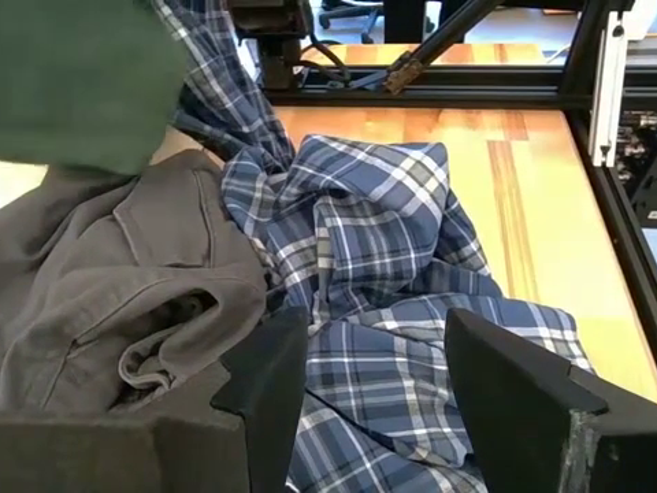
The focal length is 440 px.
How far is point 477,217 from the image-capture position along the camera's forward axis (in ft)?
1.437

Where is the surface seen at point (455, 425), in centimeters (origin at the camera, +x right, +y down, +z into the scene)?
(5.9, 8.3, 20.6)

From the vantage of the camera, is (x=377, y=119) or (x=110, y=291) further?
(x=377, y=119)

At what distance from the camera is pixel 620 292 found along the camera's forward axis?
367 mm

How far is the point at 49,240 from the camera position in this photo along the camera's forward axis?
276 mm

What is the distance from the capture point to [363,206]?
0.253m

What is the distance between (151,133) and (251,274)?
0.440 ft

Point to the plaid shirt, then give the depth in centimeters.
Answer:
(374,233), 25.4 centimeters

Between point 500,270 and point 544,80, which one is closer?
point 500,270

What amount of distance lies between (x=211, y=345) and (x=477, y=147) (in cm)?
40.9

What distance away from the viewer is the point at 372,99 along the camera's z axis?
58.0 cm

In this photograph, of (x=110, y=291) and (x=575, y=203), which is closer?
(x=110, y=291)

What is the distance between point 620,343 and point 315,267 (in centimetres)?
25.1

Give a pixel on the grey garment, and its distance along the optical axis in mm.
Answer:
(86, 301), 210 mm

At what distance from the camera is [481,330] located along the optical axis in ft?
0.287

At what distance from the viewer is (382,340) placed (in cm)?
22.4

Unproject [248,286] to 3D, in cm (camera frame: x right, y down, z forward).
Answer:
(-4.2, 2.1, 23.3)

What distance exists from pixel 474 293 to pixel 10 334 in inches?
10.57

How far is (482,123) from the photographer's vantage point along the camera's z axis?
0.545 metres
